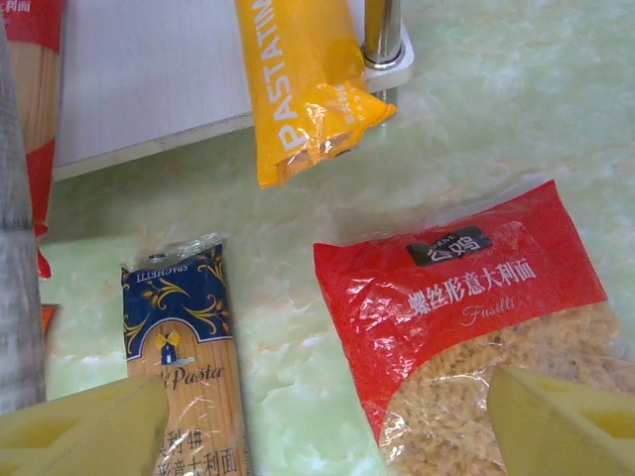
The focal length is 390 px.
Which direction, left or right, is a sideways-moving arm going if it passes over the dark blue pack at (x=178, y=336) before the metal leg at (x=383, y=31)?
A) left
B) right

B

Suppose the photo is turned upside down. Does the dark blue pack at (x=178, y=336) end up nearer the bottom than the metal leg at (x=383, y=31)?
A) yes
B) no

B

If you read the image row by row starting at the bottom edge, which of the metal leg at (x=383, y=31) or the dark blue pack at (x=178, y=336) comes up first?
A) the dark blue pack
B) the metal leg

A

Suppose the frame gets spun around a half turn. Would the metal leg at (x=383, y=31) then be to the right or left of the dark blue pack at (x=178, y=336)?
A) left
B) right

A

